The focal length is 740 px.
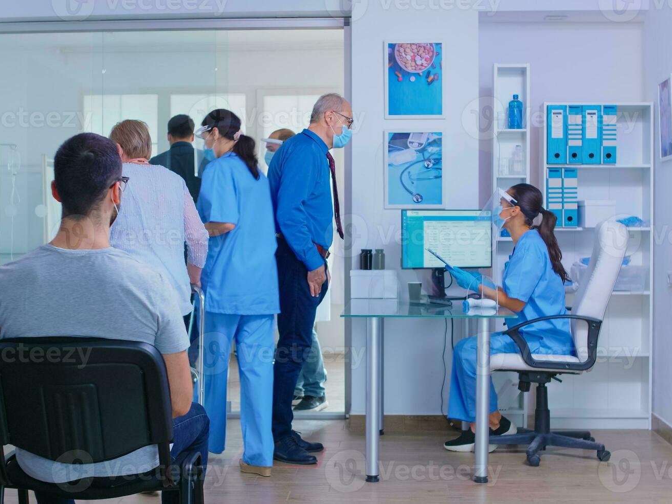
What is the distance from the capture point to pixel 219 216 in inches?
127

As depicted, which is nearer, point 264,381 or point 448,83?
point 264,381

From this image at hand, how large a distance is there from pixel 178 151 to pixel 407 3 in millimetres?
1546

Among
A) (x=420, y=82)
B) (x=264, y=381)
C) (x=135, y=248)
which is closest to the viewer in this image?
(x=135, y=248)

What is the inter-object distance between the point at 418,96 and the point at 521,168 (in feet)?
2.35

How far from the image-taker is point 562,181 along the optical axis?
4.18 m

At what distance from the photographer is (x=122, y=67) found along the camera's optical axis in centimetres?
433

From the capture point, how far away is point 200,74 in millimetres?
4327

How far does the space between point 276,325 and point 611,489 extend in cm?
206

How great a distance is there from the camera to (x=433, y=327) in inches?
165

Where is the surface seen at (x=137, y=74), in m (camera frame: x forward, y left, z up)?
(4.32, 1.18, 1.05)

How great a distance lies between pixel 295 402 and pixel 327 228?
1453 mm

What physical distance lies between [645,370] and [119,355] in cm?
358

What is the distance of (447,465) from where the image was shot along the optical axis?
3.50 meters

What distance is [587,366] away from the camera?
11.5ft

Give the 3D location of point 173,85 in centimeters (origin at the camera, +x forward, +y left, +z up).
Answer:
(433, 96, 99)

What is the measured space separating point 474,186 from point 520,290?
86cm

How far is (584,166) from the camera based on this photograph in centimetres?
419

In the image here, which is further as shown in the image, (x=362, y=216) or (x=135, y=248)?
(x=362, y=216)

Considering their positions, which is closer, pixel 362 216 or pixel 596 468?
pixel 596 468

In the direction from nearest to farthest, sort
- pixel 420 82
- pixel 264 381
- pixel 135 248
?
pixel 135 248
pixel 264 381
pixel 420 82

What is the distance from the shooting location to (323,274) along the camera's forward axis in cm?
341

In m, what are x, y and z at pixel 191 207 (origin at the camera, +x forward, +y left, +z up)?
(2.96, 0.59, 0.18)
